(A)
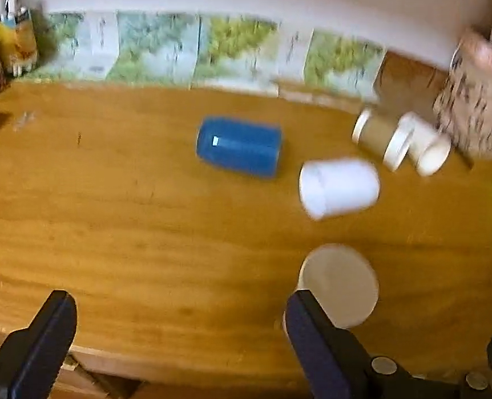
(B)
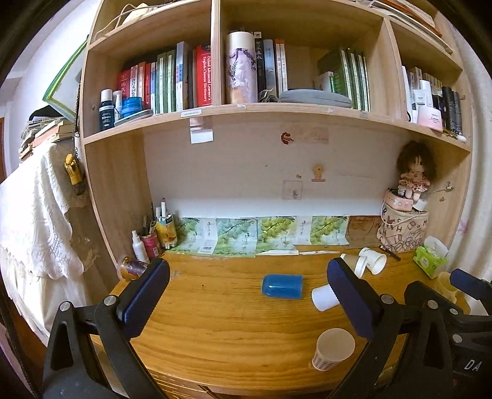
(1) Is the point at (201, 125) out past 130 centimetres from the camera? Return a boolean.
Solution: false
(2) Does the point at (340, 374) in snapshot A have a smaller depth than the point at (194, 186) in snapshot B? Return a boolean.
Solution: true
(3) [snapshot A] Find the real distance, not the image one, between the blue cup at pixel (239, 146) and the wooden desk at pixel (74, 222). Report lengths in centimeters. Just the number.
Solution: 21.3
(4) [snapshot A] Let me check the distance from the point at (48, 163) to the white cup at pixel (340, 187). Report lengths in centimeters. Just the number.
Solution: 37.3
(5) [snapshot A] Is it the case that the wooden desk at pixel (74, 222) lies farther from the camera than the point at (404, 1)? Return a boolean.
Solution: false
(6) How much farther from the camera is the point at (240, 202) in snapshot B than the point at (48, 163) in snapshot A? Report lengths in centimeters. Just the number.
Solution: 27.2
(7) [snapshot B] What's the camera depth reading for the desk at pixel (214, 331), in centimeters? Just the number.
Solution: 35.8
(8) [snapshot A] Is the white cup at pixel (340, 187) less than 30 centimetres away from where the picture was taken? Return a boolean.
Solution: false
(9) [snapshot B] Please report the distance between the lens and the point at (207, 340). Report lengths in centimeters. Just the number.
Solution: 33.3
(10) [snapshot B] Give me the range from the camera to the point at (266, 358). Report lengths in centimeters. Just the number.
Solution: 28.8
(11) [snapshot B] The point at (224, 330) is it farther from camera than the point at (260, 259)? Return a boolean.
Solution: false
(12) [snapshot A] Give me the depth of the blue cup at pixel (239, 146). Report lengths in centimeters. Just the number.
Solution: 41.8
